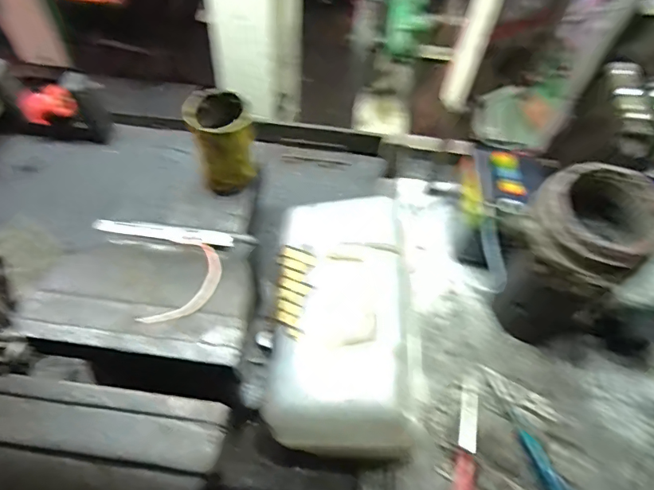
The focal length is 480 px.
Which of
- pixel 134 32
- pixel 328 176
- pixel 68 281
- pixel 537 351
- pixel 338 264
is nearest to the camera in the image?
pixel 68 281

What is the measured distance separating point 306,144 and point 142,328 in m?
0.562

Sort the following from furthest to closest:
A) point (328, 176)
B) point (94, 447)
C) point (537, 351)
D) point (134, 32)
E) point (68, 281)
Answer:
1. point (134, 32)
2. point (328, 176)
3. point (537, 351)
4. point (68, 281)
5. point (94, 447)

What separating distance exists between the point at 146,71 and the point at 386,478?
1.428 metres

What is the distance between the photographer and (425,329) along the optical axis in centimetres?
67.7

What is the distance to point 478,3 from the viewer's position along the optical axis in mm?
471

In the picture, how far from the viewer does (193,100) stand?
0.571 m

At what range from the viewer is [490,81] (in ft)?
1.863

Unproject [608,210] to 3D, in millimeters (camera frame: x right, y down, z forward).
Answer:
(317, -39, 552)

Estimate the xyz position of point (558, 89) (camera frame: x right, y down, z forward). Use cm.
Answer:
(31.5, -21.3, 66.7)

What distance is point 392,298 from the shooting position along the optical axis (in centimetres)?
50.0

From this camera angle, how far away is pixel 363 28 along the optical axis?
0.863 metres

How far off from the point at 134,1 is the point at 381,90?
710 mm

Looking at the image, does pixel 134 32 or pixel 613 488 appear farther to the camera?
pixel 134 32

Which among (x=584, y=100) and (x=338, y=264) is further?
(x=584, y=100)

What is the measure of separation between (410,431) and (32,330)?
0.358 meters

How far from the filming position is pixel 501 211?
62.1 centimetres

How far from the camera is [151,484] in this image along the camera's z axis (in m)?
0.344

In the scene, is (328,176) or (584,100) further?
(328,176)

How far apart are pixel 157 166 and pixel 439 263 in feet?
1.637

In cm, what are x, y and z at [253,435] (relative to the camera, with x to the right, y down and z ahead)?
(-9.4, 24.4, 60.8)

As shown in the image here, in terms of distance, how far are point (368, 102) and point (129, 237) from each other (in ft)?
2.261

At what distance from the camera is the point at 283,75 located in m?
1.212
